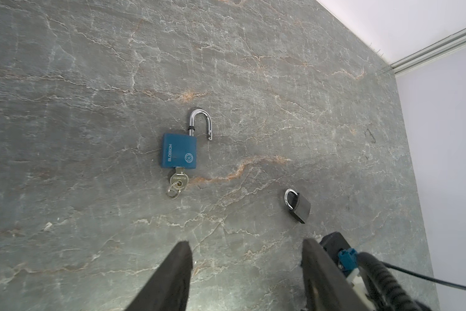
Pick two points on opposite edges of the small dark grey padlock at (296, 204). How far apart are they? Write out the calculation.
True size ≈ 4.9 cm
Endpoints: (284, 193), (308, 215)
Size in pixels = √((308 − 284)² + (215 − 193)²) = 33 px
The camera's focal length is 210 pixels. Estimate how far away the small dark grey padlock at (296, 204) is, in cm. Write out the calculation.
Depth = focal length × true size / size in pixels = 210 × 4.9 / 33 = 31.2 cm
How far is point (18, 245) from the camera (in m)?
0.159
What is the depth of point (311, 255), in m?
0.083
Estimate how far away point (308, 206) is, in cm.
32.2
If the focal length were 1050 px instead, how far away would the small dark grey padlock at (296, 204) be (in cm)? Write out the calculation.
Depth = focal length × true size / size in pixels = 1050 × 4.9 / 33 = 155.9 cm
